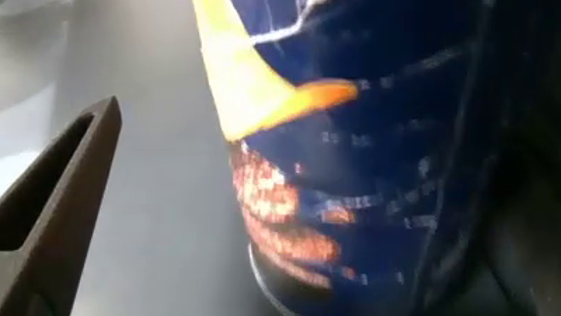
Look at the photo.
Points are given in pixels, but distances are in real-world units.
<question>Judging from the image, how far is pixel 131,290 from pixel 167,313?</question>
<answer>roughly 0.017 m</answer>
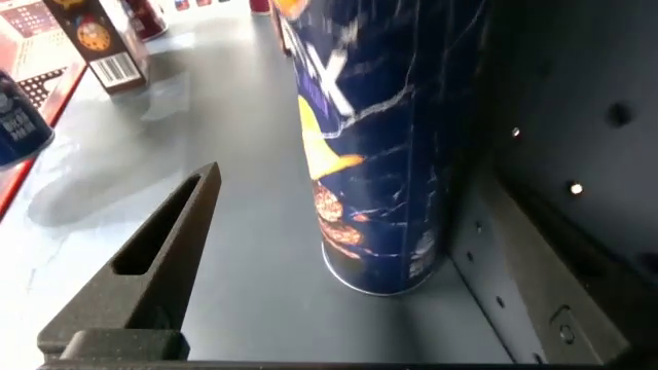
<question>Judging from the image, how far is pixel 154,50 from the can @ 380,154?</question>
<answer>roughly 0.451 m</answer>
